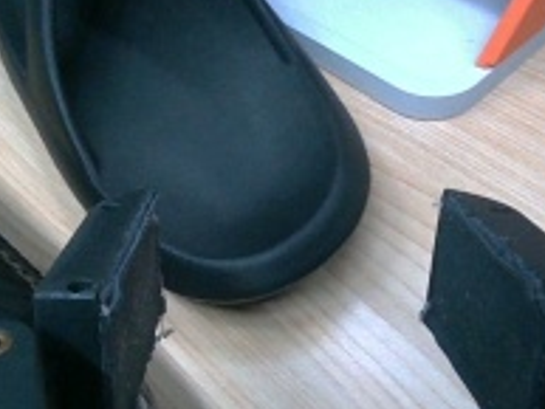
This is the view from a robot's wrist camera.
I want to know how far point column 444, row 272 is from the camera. Roughly 110 mm.
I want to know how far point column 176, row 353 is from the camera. Roughly 190 mm.
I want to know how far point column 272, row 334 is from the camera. Roughly 193 mm.
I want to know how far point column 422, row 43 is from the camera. Roughly 254 mm.
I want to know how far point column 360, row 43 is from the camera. Roughly 256 mm.
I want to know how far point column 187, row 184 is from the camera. Roughly 199 mm.
